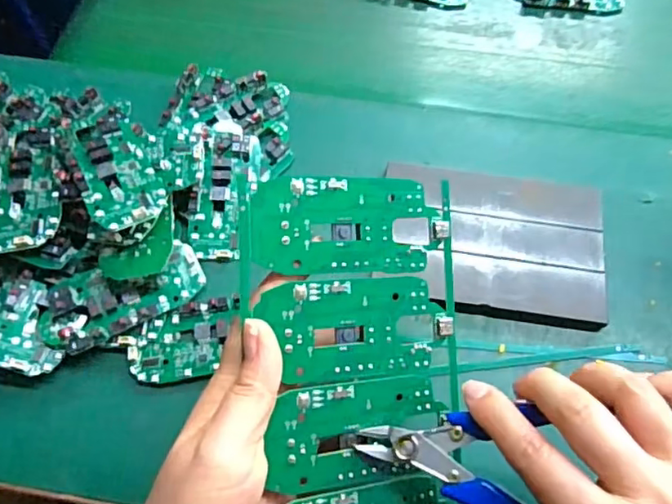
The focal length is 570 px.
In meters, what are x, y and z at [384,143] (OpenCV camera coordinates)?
(0.038, -0.083, 0.427)

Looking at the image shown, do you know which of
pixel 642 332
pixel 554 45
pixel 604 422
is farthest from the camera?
pixel 554 45

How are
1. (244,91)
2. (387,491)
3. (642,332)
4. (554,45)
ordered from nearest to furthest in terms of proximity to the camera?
(387,491)
(642,332)
(244,91)
(554,45)

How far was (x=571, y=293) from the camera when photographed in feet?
1.16

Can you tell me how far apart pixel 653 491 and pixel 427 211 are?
0.489 feet

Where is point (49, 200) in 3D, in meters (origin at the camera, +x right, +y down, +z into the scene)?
(-0.178, -0.033, 0.358)

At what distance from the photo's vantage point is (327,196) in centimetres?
26.5

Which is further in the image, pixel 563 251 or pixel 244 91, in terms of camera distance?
pixel 244 91

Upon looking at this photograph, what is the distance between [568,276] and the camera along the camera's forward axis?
35.8cm

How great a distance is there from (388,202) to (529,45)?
10.85 inches

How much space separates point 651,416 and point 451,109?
0.911ft

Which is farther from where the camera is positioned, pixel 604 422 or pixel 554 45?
pixel 554 45

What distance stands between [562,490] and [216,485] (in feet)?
0.42

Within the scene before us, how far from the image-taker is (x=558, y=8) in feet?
1.57

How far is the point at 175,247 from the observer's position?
0.37 m

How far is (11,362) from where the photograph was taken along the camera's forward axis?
1.100 feet

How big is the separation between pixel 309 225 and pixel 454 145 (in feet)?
0.66

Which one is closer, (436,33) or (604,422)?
(604,422)

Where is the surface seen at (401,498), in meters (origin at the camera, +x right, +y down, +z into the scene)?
(0.032, 0.117, 0.276)

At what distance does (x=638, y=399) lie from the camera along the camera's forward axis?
0.22m

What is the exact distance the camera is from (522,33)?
0.47 metres

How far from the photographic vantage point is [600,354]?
350 millimetres

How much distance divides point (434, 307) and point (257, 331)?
0.310 feet
